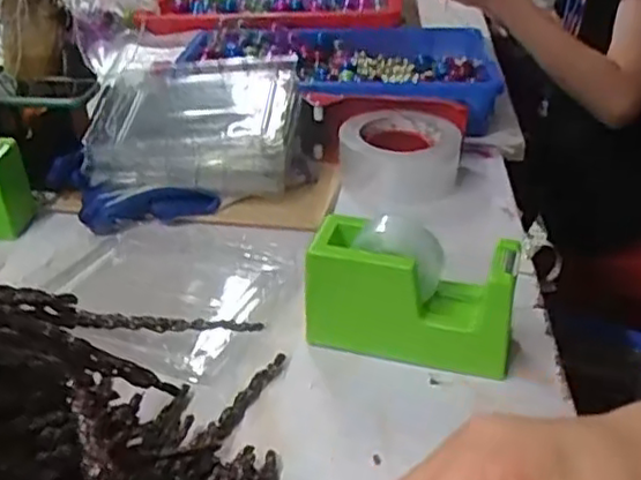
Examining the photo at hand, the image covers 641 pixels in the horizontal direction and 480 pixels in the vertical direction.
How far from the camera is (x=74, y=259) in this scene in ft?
2.014

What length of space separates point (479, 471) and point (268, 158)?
44.5cm

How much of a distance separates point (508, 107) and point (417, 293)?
39.6cm

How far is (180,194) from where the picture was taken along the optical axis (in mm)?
639

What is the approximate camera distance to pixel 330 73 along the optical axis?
2.980 feet

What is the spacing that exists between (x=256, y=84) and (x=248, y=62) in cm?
2.3

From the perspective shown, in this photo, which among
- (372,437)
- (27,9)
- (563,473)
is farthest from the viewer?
(27,9)

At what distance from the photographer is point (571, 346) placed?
3.221 ft

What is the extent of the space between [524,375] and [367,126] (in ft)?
1.064

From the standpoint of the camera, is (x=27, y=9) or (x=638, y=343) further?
(x=638, y=343)

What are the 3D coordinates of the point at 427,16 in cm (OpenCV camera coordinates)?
(17.5, -36.4, 123.1)

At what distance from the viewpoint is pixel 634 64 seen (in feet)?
2.780

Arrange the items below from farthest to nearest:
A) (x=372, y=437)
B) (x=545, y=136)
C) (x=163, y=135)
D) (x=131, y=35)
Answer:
(x=545, y=136) → (x=131, y=35) → (x=163, y=135) → (x=372, y=437)

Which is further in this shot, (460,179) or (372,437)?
(460,179)

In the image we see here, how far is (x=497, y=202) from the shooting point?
67.7 centimetres

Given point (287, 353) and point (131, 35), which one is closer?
point (287, 353)

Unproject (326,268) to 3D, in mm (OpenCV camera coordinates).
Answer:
(4, 18, 465)

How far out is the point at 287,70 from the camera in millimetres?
740

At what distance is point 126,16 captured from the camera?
38.49 inches

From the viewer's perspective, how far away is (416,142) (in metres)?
0.708

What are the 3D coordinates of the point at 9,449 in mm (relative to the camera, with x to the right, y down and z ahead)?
(-123, 83, 293)

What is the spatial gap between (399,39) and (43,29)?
436 millimetres

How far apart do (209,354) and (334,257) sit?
0.360ft
